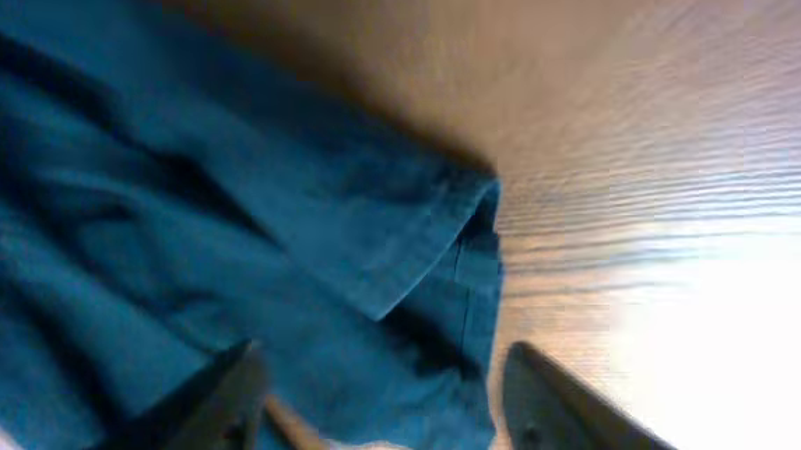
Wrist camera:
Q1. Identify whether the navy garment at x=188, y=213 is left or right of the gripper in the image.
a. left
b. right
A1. a.

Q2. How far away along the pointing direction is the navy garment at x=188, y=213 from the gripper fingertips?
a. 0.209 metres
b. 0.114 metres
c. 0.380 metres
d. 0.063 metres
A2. b.

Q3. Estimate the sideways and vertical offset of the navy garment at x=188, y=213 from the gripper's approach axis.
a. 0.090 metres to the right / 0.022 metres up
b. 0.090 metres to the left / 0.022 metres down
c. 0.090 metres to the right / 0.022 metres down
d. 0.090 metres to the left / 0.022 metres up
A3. b.

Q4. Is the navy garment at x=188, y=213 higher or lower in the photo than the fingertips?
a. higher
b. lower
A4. a.

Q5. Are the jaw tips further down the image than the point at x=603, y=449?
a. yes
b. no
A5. b.

